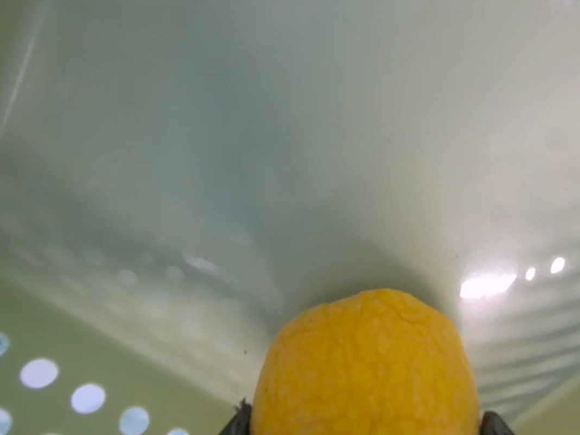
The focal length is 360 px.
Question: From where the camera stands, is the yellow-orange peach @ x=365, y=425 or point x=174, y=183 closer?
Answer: yellow-orange peach @ x=365, y=425

